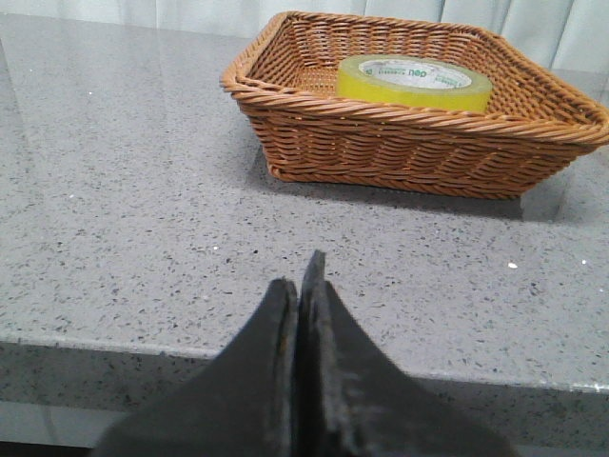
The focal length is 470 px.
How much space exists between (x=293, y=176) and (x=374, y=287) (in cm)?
11.1

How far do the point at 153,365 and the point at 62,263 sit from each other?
0.077 metres

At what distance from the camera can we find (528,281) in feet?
0.791

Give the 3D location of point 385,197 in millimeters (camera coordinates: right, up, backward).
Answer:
(53, 6, -308)

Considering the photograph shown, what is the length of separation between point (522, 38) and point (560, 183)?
0.467 m

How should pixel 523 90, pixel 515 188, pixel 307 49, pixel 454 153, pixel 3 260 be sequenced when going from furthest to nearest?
pixel 307 49, pixel 523 90, pixel 515 188, pixel 454 153, pixel 3 260

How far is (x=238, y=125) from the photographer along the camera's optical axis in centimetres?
40.0

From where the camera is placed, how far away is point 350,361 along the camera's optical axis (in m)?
0.072

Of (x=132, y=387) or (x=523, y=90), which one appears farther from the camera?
(x=523, y=90)

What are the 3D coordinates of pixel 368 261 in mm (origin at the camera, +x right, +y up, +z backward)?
(33, -28, -243)

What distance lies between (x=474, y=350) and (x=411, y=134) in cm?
12.3

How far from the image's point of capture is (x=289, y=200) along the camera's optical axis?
11.54 inches

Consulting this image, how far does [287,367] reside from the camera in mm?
81

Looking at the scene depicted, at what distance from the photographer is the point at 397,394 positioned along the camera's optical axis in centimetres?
6.4

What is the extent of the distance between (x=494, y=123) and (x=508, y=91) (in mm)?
177

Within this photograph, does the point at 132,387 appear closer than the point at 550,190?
Yes

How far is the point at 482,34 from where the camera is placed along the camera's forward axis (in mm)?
514

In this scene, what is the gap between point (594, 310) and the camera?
225mm

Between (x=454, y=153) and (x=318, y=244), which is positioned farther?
(x=454, y=153)

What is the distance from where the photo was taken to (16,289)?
0.205 meters

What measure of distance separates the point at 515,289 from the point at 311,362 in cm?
18.3

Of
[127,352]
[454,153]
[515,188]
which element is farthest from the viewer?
[515,188]

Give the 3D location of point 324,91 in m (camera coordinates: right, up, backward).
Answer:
(0.020, 0.117, -0.474)
